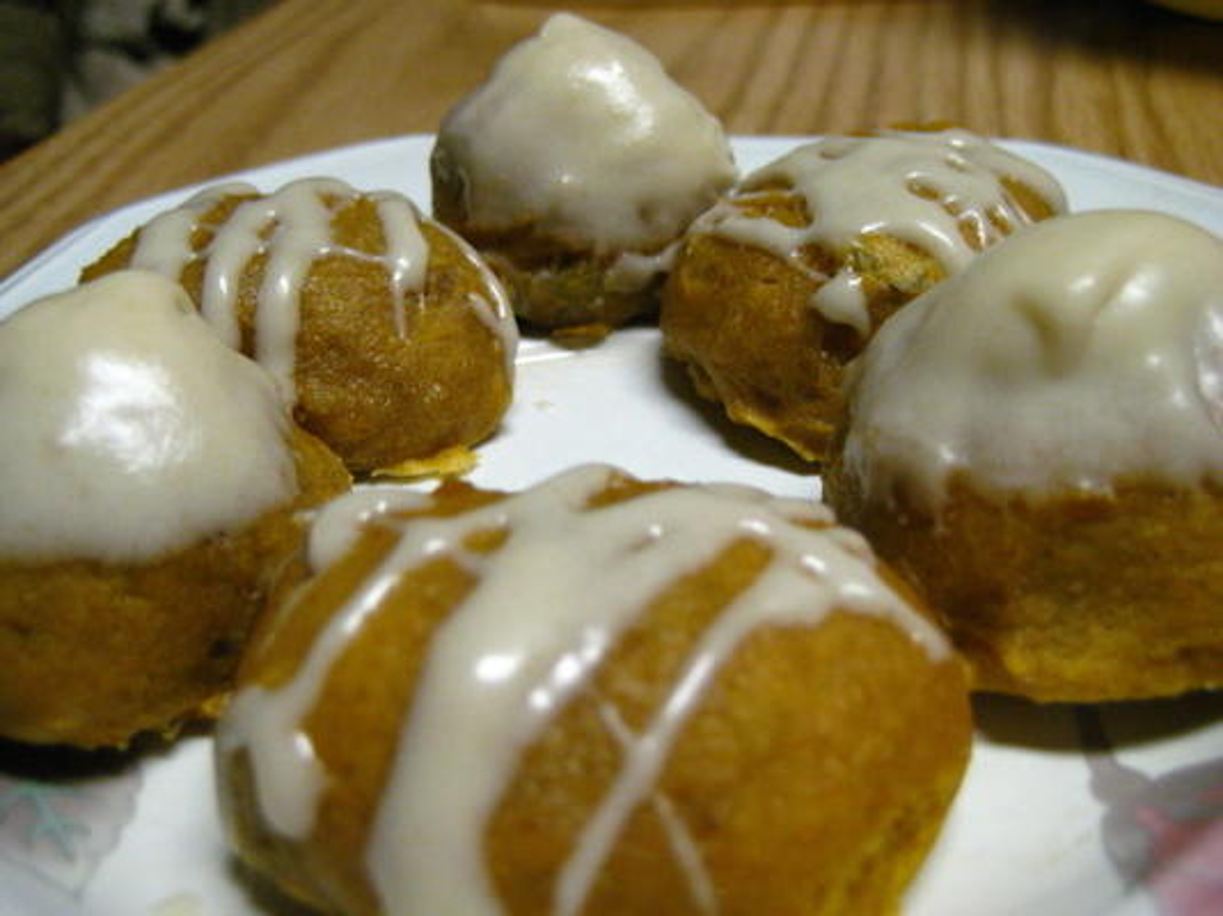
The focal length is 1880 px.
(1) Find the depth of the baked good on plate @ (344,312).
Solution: 10.5 in.
